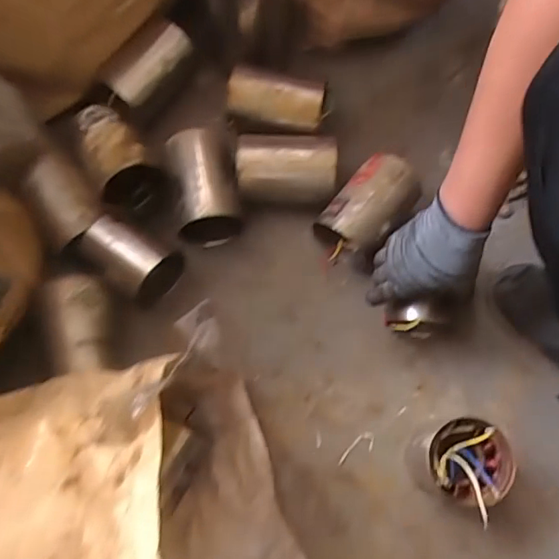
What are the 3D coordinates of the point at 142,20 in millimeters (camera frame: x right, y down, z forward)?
(-185, -352, 713)

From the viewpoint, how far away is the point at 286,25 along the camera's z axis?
79.1cm

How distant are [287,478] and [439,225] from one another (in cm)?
36.3

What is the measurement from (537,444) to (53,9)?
0.82 m

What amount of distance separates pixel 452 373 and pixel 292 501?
0.892 feet

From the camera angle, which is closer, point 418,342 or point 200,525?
point 200,525

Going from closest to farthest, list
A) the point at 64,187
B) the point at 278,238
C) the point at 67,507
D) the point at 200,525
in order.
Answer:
the point at 67,507, the point at 200,525, the point at 64,187, the point at 278,238

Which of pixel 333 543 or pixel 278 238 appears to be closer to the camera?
pixel 333 543

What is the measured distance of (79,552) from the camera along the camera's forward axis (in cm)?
34.9

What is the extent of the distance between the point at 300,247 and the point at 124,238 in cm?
24.3

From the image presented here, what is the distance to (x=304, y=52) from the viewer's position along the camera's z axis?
82.5cm

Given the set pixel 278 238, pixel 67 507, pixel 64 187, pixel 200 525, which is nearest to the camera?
pixel 67 507

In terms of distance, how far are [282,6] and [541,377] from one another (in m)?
0.65

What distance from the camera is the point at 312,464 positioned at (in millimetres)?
625

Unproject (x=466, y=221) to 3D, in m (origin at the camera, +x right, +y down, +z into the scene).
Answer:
(0.188, -0.057, 0.493)

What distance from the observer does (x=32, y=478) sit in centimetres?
37.2

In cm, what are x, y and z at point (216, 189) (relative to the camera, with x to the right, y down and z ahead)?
(-8.0, -11.5, 65.6)

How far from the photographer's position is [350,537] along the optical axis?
1.972 feet

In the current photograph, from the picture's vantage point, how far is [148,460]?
1.116 feet

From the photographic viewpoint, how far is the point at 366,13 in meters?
0.76

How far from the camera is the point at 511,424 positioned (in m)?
0.63

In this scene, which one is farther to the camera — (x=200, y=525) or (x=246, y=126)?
(x=246, y=126)

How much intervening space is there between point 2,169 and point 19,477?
43.4cm
